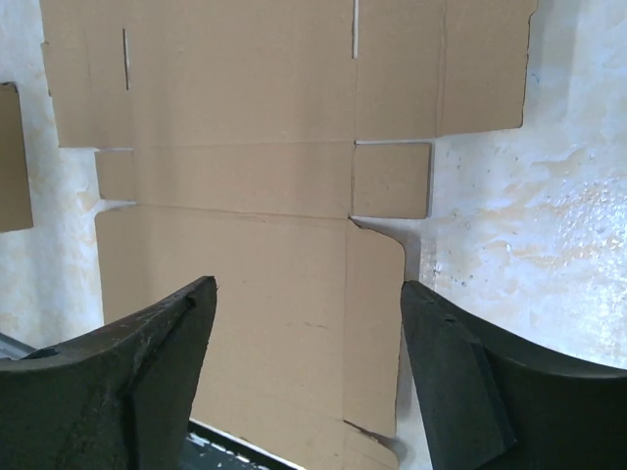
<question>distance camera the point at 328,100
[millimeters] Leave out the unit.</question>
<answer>300</answer>
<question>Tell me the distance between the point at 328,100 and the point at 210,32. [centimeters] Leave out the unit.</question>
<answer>13.7</answer>
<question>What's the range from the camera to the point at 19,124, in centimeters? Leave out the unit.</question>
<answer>50.5</answer>
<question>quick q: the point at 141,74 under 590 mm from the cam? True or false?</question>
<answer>True.</answer>
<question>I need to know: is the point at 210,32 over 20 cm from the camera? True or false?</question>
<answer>True.</answer>
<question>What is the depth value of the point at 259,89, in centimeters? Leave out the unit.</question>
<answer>32.7</answer>
